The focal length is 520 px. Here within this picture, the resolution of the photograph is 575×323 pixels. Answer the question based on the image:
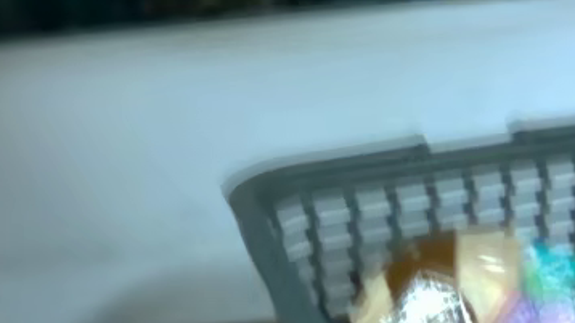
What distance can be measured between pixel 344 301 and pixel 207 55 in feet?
1.032

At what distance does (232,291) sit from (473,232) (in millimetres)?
346

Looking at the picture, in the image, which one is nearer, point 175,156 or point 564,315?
point 564,315

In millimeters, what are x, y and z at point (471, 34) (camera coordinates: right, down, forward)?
(212, -146, 631)

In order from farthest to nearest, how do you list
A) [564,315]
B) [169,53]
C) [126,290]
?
1. [126,290]
2. [169,53]
3. [564,315]

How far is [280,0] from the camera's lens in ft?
2.012

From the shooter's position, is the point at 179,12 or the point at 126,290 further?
the point at 126,290

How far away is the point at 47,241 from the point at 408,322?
466mm

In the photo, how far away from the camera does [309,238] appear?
0.446m

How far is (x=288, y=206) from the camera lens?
428mm

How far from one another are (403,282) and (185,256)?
0.334m

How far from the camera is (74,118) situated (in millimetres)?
603

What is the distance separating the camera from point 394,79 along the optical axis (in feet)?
2.085

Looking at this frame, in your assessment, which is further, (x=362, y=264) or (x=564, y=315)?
(x=362, y=264)

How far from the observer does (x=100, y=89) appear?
1.961 feet

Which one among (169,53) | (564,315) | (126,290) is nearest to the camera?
(564,315)

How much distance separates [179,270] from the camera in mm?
673

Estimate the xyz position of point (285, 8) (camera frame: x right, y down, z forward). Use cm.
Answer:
(-0.4, -17.6, 61.6)

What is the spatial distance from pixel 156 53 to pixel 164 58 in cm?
1.0

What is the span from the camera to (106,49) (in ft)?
1.922

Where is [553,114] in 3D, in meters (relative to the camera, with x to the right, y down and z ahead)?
(0.326, -0.056, 0.670)

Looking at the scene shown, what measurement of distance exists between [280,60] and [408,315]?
12.97 inches

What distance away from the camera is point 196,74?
0.606 meters
